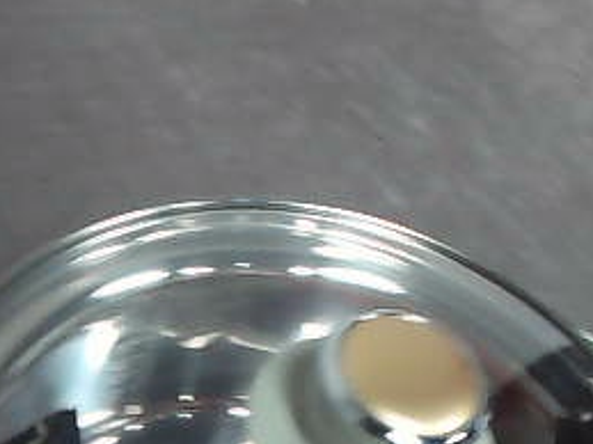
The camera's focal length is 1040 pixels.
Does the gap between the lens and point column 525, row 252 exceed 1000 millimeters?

Nope.

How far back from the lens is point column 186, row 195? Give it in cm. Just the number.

58.9

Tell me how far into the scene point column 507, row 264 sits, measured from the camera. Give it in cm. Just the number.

62.7

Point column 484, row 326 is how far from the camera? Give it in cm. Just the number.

38.2

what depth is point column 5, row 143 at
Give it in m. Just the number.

0.580

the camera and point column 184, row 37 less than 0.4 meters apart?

Nope.

